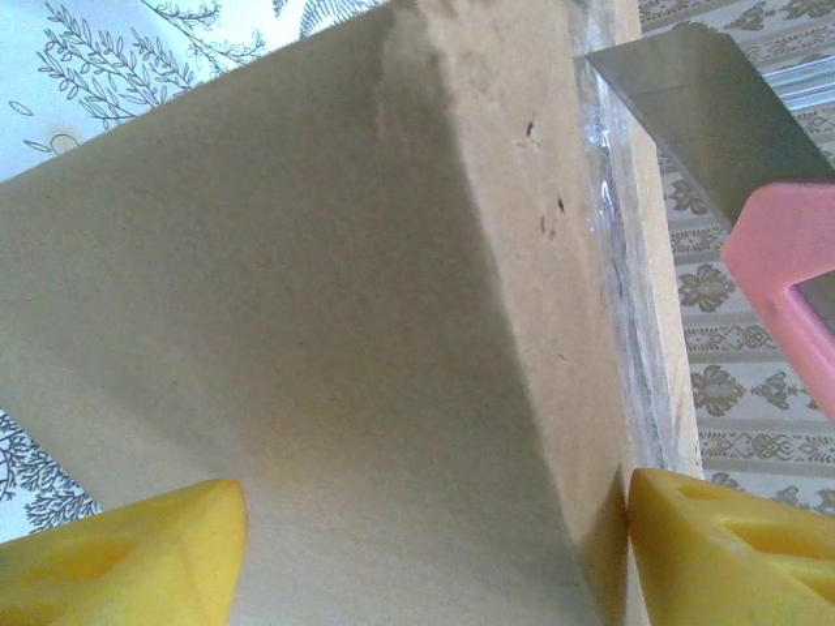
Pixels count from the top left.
Distance and direction, both horizontal and vertical, from the gripper's aim to the pink handle located at (780, 241)?
A. 5.9 centimetres right, 4.5 centimetres up
B. 5.9 centimetres right, 4.5 centimetres down
C. 5.9 centimetres left, 4.5 centimetres up
D. 5.9 centimetres left, 4.5 centimetres down

A. 5.9 centimetres right, 4.5 centimetres up

For the fingertips to meet the silver blade located at (740, 114), what sideways, vertical and forward/back shift is required?
A. 5.0 centimetres left, 6.5 centimetres down, 1.9 centimetres forward
B. 5.0 centimetres left, 6.5 centimetres up, 1.9 centimetres forward
C. 5.0 centimetres right, 6.5 centimetres down, 1.9 centimetres forward
D. 5.0 centimetres right, 6.5 centimetres up, 1.9 centimetres forward

D. 5.0 centimetres right, 6.5 centimetres up, 1.9 centimetres forward

What's the approach-axis offset to the pink handle located at (780, 241) from the fingertips?

1.3 centimetres.

